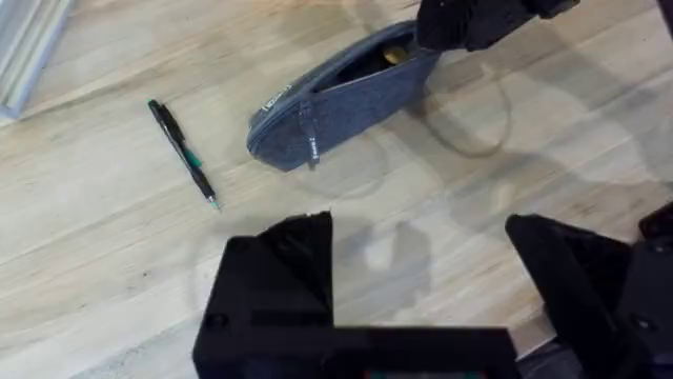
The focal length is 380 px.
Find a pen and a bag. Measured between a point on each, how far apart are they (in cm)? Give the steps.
Pen: pixel (169, 125), depth: about 43.0 cm
Bag: pixel (365, 83), depth: about 37.9 cm
Gap in the image plane: about 21.8 cm
Depth gap = 43.0 - 37.9 = 5.1 cm
Straight-line distance = sqrt(gap in the image plane^2 + depth gap^2) = sqrt(21.8^2 + 5.1^2) = 22.4 cm
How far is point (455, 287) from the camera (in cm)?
45.6
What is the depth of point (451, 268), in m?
0.458
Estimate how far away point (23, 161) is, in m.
0.413
